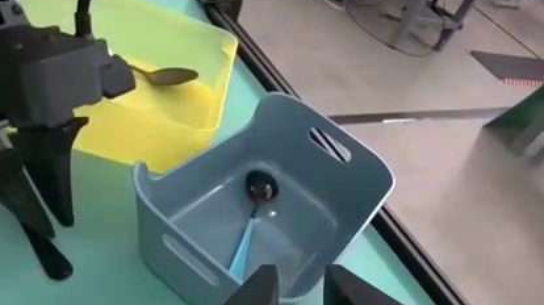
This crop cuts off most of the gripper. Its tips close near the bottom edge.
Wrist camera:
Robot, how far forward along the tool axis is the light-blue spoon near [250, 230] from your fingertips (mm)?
250 mm
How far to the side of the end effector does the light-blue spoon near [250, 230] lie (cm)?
2.9 cm left
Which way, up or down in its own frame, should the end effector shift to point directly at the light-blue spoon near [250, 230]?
down
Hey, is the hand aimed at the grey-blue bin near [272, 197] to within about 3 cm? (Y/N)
N
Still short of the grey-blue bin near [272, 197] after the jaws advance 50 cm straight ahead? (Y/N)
N
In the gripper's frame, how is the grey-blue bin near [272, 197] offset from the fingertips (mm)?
9 mm left; 74 mm down; 293 mm forward
